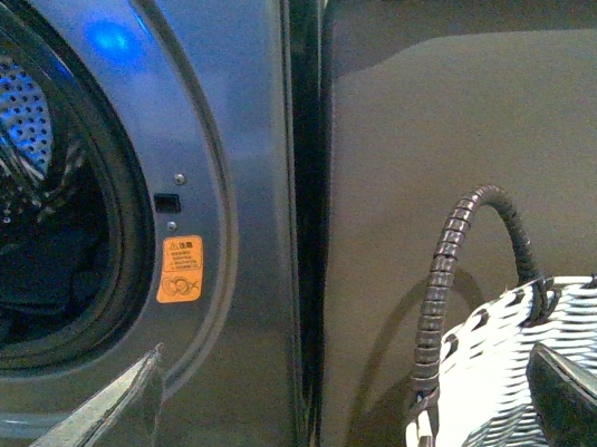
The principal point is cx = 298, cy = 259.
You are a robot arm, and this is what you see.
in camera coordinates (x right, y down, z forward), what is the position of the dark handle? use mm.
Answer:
(99, -33, 230)
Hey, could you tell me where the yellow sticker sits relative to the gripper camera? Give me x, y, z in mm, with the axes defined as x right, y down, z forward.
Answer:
(-90, 7, 344)
